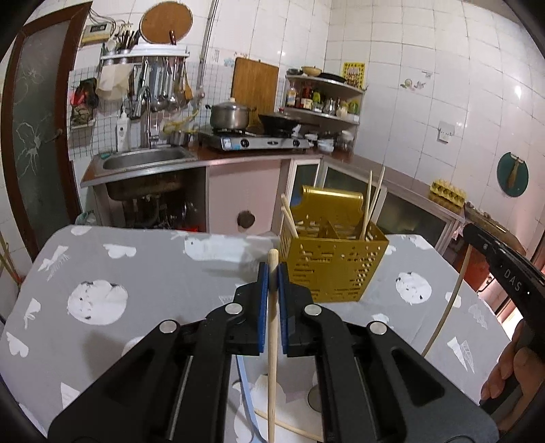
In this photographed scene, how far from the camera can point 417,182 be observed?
4.406 ft

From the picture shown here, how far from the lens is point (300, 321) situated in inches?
2.80

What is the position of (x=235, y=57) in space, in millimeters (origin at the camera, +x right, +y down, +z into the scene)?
(-286, -1227, 1256)

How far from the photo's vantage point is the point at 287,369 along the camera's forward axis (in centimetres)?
21.5

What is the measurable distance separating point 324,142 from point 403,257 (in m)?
1.580

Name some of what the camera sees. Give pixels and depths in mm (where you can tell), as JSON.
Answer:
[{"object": "yellow perforated utensil basket", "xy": [332, 269], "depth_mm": 288}, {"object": "sink", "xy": [143, 160]}, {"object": "stove", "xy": [252, 140], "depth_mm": 1155}, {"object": "light blue utensil", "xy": [247, 392], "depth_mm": 181}, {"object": "grey patterned cloth", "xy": [136, 279], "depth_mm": 291}, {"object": "wooden chopstick", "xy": [271, 341], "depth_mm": 108}]

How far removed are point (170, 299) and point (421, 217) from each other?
1.358 meters

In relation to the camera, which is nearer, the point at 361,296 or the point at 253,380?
the point at 253,380

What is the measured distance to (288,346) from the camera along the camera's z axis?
2.46 inches

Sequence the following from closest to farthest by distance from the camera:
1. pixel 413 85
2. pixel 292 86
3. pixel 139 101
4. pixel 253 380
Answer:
1. pixel 253 380
2. pixel 139 101
3. pixel 413 85
4. pixel 292 86

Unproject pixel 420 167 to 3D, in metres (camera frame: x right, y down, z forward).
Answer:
(1.250, -0.419, 1.424)

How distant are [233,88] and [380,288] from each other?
159.9cm

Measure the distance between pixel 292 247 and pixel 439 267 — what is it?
1.576 ft

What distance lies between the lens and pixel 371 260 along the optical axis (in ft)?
0.946

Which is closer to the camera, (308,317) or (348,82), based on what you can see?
(308,317)

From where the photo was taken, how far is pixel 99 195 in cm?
70.9

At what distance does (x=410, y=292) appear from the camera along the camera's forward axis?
0.351 m

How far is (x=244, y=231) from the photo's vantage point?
144.0cm
